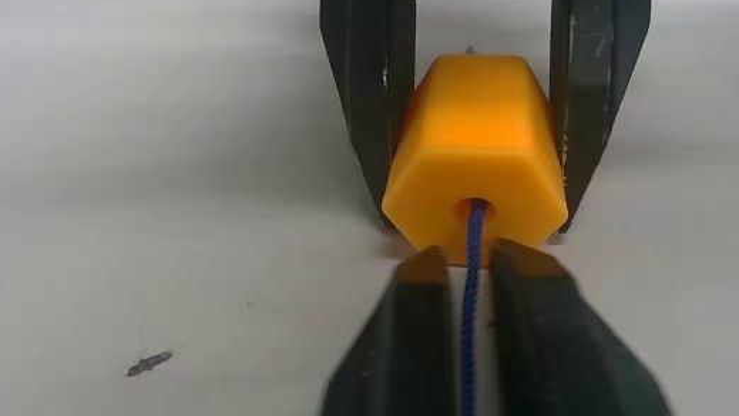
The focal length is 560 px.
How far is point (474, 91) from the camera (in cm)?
10.0
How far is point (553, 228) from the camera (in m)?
0.100
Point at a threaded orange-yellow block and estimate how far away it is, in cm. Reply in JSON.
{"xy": [479, 136], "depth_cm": 9.2}
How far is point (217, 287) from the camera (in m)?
0.106
